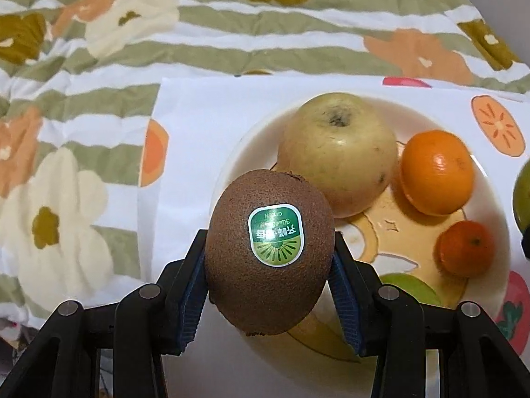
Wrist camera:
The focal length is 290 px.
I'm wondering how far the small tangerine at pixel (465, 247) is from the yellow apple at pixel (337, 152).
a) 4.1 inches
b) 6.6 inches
a
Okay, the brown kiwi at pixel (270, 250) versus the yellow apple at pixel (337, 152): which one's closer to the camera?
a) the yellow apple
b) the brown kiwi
b
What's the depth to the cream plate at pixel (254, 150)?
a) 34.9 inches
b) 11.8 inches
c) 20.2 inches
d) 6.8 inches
d
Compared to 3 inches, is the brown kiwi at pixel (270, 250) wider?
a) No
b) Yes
a
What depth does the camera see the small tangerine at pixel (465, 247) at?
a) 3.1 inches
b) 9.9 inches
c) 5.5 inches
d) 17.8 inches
c
